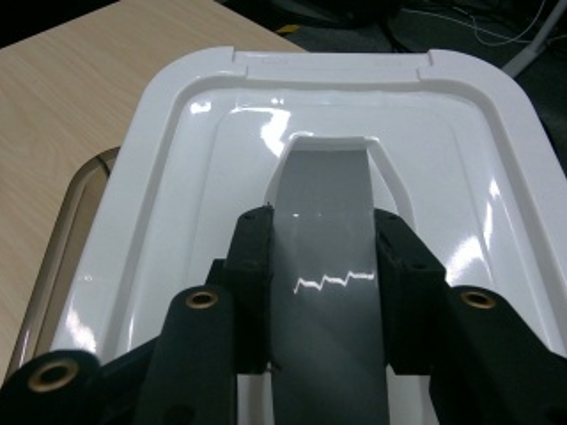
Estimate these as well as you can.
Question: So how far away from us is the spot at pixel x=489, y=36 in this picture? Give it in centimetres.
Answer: 181.9 cm

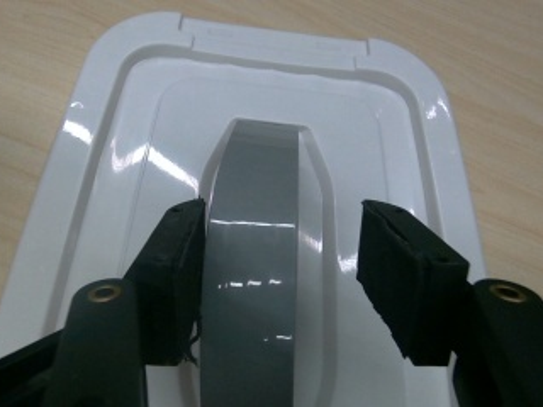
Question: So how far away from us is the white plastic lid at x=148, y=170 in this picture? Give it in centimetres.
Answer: 14.5 cm

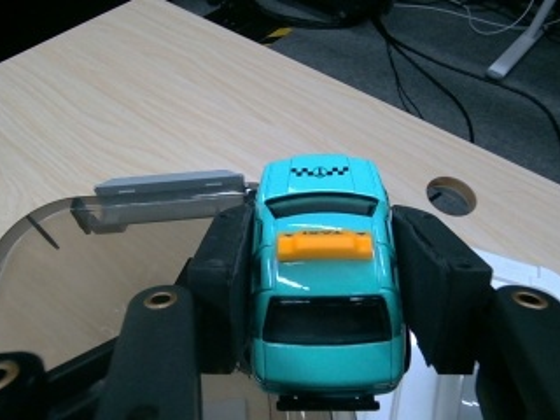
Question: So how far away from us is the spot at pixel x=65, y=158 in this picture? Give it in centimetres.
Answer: 40.3 cm

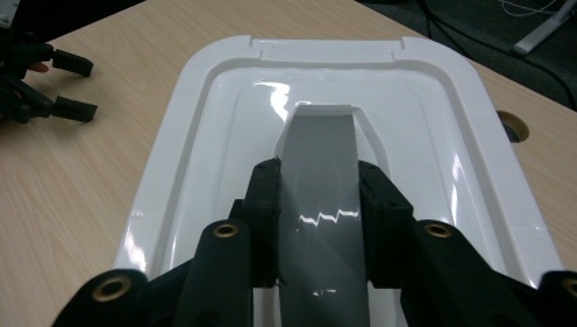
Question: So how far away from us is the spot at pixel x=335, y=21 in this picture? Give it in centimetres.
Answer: 47.2 cm

